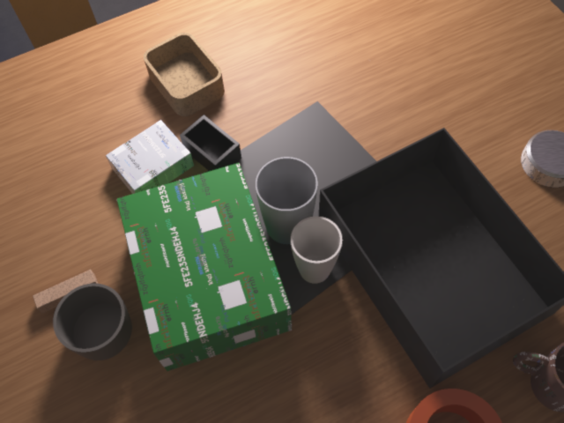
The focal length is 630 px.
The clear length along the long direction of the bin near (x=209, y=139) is 6.9 cm.
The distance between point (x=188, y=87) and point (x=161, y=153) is 15.5 cm.
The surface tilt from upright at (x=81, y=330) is 90°.
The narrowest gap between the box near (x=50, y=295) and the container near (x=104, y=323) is 1.8 cm.
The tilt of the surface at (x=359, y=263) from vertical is 0°.
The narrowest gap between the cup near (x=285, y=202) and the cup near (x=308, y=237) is 0.8 cm.
